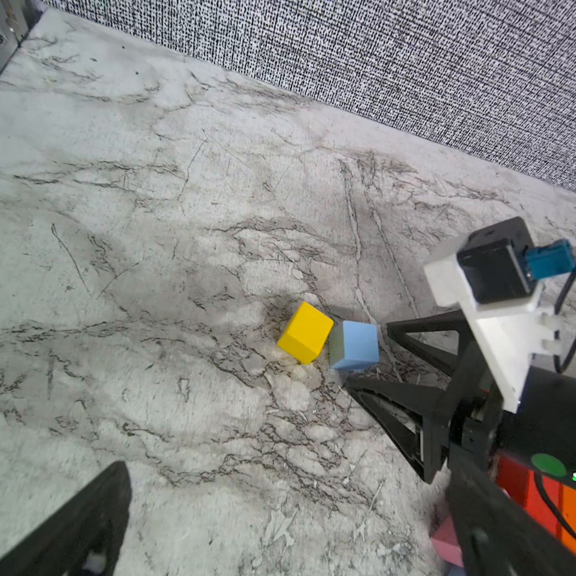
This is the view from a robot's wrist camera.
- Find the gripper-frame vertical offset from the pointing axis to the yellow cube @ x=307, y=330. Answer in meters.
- Down 0.043 meters
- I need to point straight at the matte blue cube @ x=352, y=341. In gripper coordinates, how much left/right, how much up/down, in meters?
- Right 0.052 meters, down 0.052 meters
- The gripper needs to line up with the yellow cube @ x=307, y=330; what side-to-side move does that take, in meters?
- Right 0.018 meters
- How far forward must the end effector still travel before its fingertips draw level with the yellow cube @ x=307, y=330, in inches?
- Approximately 5.4 inches
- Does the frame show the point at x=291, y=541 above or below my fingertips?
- Below
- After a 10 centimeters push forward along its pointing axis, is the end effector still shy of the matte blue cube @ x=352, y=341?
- Yep
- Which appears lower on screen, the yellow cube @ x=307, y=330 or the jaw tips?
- The jaw tips
